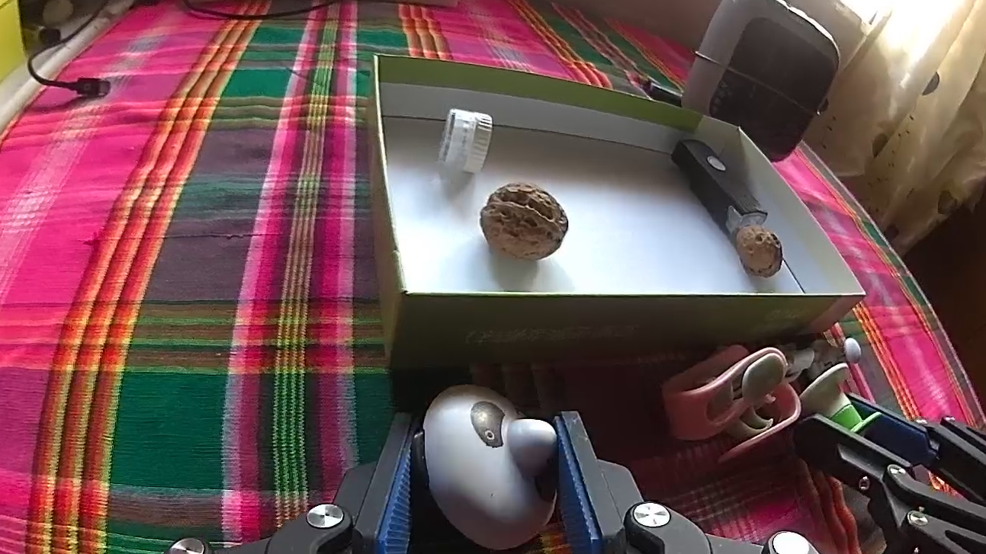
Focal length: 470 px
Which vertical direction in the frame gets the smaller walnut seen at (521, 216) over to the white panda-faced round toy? down
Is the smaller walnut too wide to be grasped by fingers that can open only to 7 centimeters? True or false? false
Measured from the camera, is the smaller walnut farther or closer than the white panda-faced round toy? farther
